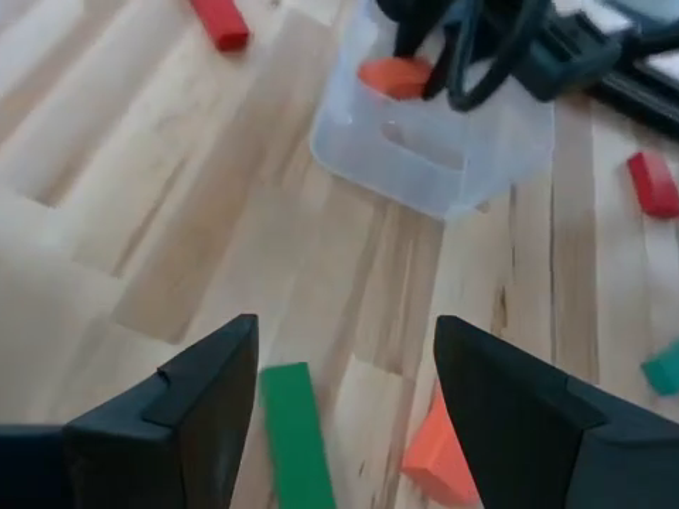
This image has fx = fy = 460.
Which is more close to camera, the spot at pixel <539, 204> or the green block near <297, 441>? Reply in plain English. -> The green block near <297, 441> is closest.
What depth does the camera see the spot at pixel <286, 417> at? Reply in plain English. -> Somewhere near 22.0 cm.
What is the distance between the orange block near <437, 451> and the spot at pixel <618, 345>, measured point to point? Reply in plain English. -> It comes to 19.2 cm.
Now determine: the orange block near <437, 451> or the spot at pixel <618, 345>, which is farther from the camera? Reply in plain English. -> The farther one is the spot at pixel <618, 345>.
Tell me which of the spot at pixel <140, 243> and the spot at pixel <637, 362> is more distant from the lens. Reply in plain English. -> The spot at pixel <637, 362>, it's more distant.
The spot at pixel <164, 74> is how far from the camera? Reply in plain English. -> About 29.8 cm from the camera.
